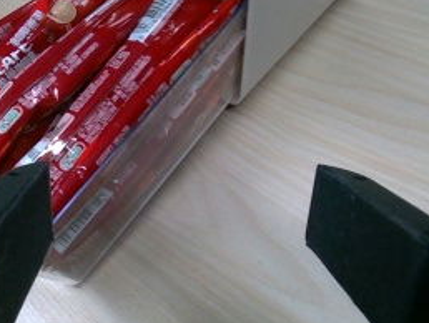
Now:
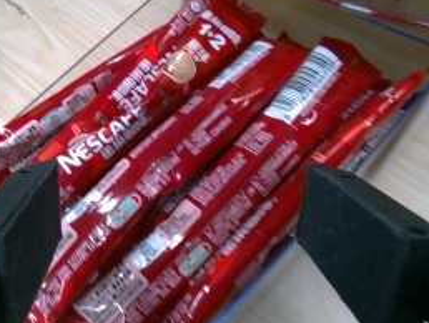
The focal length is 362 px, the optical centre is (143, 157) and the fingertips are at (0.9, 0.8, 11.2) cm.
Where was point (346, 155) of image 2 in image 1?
[184, 60]
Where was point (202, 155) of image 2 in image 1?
[74, 74]
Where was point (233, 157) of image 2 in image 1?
[101, 74]
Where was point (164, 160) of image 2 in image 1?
[43, 80]
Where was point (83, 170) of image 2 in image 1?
out of view
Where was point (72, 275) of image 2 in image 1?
out of view
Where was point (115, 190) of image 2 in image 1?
[1, 105]
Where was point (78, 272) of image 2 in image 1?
out of view
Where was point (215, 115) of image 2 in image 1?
[84, 42]
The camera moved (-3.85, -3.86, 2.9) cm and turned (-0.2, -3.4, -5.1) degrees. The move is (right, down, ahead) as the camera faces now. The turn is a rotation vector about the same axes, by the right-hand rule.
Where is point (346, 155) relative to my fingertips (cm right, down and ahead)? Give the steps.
Match in image 1: (184, 60)
Lens distortion: small
Corrected for the turn = (184, 60) rotated by (0.2, 3.4, 5.1) degrees = (215, 63)
Shift in x = 215 - 346 = -131 px
Pixels from centre = 215 - 143 = 72 px
Depth = (focal length * move right - pixels from centre * move ahead) / shift = (362 * (-3.85) - 72 * 2.9) / (-131) = (-1393.7 - 208.8) / (-131) = -1602.5 / (-131) = 12.2 cm
Right of the camera = (x - centre x) * depth / focal length = (346 - 143) * 12.2 / 362 = 6.8 cm
Down from the camera = (y - centre y) * depth / focal length = (155 - 157) * 12.2 / 362 = -0.1 cm
From the fingertips = (right, down, depth) - fingertips = (6.8, -0.1, 12.2) - (0.9, 0.8, 11.2) = (5.9, -0.9, 1.0) cm
If I closed now, would that point be between the fingertips? no
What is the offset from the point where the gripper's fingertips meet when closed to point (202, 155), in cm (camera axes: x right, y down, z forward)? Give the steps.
Match in image 1: (74, 74)
Lens distortion: small
Corrected for the turn = (74, 74) rotated by (0.2, 3.4, 5.1) degrees = (104, 69)
Shift in x = 104 - 202 = -98 px
Pixels from centre = 104 - 143 = -39 px
Depth = (focal length * move right - pixels from centre * move ahead) / shift = (362 * (-3.85) - (-39) * 2.9) / (-98) = (-1393.7 - (-113.1)) / (-98) = -1280.6 / (-98) = 13.1 cm
Right of the camera = (x - centre x) * depth / focal length = (202 - 143) * 13.1 / 362 = 2.1 cm
Down from the camera = (y - centre y) * depth / focal length = (155 - 157) * 13.1 / 362 = -0.1 cm
From the fingertips = (right, down, depth) - fingertips = (2.1, -0.1, 13.1) - (0.9, 0.8, 11.2) = (1.2, -0.9, 1.9) cm
If I closed now, would that point be between the fingertips? no
